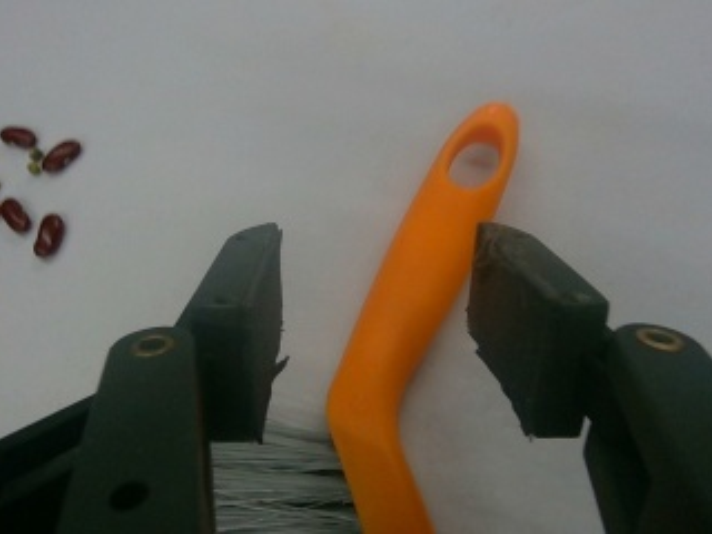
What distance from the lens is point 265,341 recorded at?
0.086 meters

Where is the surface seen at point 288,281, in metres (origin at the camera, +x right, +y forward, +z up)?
(-0.022, 0.158, -0.005)

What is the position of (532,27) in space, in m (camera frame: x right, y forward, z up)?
(0.069, 0.191, 0.094)

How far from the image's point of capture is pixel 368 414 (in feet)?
0.412

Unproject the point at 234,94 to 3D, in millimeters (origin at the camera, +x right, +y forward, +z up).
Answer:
(-48, 189, 68)

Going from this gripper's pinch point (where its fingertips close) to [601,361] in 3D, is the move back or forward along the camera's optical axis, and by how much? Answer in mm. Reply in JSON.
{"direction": "back", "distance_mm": 39}

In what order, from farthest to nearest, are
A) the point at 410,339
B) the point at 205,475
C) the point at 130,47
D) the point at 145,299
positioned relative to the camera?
the point at 130,47 > the point at 145,299 > the point at 410,339 > the point at 205,475

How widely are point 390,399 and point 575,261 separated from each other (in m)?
0.075

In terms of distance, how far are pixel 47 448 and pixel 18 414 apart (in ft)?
0.357

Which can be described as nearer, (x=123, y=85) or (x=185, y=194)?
(x=185, y=194)

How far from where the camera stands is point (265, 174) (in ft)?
0.571

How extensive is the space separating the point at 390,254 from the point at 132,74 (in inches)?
5.46

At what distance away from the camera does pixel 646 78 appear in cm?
17.8

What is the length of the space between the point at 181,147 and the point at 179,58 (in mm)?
46

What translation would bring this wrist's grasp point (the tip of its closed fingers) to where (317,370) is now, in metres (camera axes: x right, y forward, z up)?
(-0.017, 0.034, -0.025)

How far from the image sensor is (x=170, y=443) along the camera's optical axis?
54 millimetres

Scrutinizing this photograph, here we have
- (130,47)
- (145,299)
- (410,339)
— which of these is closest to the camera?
(410,339)

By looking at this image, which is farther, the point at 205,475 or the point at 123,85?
the point at 123,85

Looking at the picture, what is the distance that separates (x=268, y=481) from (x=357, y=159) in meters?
0.109

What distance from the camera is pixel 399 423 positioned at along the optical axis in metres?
0.139

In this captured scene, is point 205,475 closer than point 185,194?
Yes

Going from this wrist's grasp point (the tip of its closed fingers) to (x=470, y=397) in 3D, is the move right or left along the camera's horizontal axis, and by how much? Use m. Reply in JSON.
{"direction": "right", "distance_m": 0.028}

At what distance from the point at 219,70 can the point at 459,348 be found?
0.144 m

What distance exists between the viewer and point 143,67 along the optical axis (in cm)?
19.8

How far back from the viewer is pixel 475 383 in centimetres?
14.2

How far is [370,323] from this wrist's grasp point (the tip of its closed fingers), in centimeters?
2.5

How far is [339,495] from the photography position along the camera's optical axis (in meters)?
0.133
